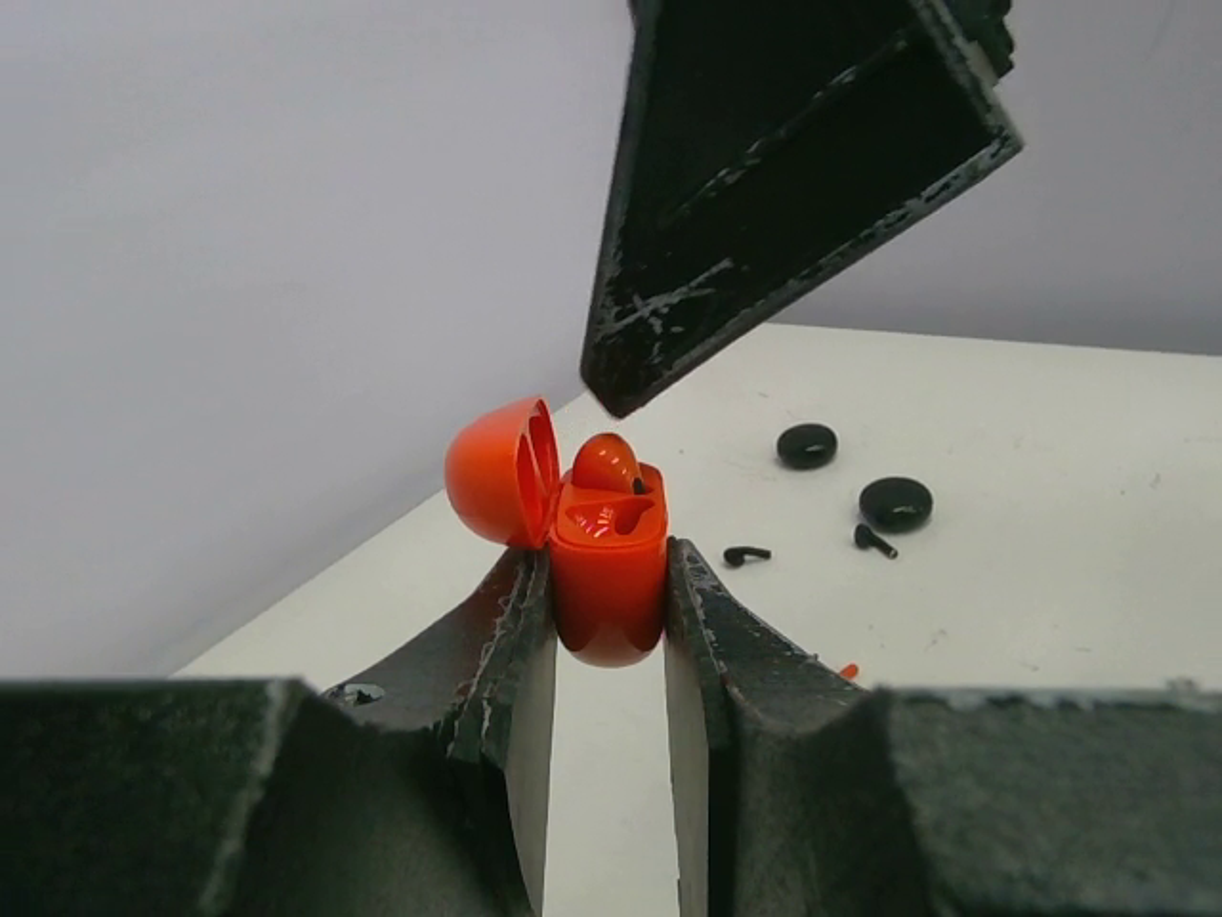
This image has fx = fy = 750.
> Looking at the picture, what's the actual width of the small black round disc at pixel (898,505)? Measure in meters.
I'd estimate 0.048 m.
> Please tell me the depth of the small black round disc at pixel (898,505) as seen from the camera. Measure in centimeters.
It's 51.5 cm away.
